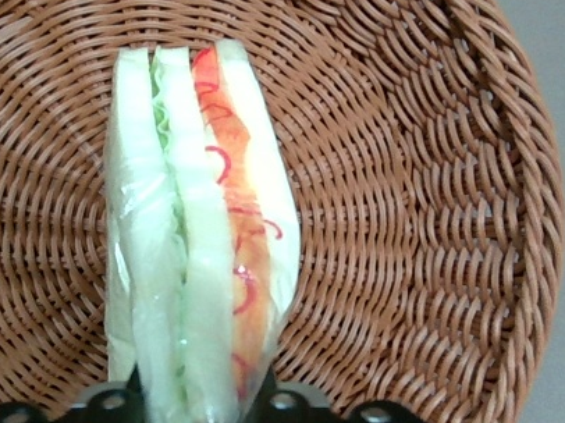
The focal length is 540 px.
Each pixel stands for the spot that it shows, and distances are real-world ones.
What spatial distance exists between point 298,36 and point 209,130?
86 mm

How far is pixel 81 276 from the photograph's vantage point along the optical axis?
22.2 centimetres

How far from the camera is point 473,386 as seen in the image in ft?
0.70

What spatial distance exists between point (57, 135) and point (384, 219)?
142mm

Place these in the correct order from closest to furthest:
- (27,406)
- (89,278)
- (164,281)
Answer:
(27,406), (164,281), (89,278)

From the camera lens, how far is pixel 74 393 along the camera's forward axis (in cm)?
22.4

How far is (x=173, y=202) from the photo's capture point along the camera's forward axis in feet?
0.49

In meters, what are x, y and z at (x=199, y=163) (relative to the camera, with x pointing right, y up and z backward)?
(-0.024, 0.014, -0.154)

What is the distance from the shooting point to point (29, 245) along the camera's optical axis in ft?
0.71

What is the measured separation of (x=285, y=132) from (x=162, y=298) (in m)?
0.11

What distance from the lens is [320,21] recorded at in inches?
8.96

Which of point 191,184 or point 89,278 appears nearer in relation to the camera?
point 191,184

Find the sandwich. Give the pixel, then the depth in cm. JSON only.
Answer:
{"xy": [201, 291], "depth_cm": 13.6}

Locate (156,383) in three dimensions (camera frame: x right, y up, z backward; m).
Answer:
(-0.030, -0.040, -0.126)

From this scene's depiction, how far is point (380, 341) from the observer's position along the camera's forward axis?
0.24 metres

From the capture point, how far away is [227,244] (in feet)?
0.47

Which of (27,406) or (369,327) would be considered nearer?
(27,406)

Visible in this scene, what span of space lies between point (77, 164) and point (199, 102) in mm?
80
